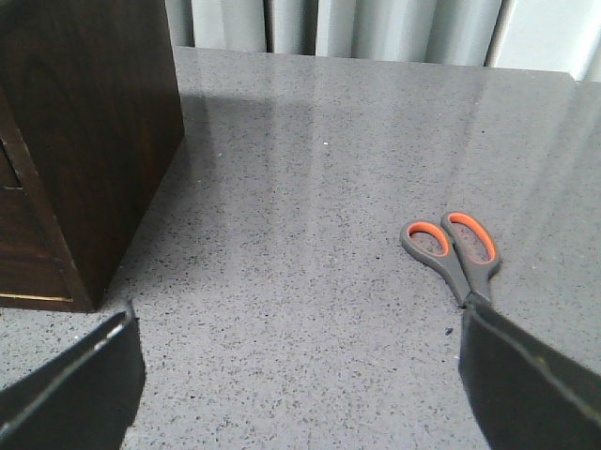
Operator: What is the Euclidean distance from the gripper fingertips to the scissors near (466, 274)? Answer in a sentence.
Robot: The distance separating the scissors near (466, 274) from the fingertips is 28 centimeters.
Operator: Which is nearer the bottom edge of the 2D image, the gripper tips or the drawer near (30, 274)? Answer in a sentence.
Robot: The gripper tips are closer to the bottom edge than the drawer near (30, 274).
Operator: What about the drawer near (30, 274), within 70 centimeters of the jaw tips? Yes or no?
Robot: Yes
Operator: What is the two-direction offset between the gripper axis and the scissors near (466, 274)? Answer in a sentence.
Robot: In the gripper's frame, pointing the fingers straight at the scissors near (466, 274) calls for a shift of 13 centimeters right and 10 centimeters down.
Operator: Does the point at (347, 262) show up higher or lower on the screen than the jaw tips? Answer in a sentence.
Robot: The point at (347, 262) is higher in the image.
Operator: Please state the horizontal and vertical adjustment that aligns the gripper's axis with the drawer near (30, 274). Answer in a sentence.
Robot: The in-plane displacement from the gripper axis to the drawer near (30, 274) amounts to 18 centimeters left and 7 centimeters down.
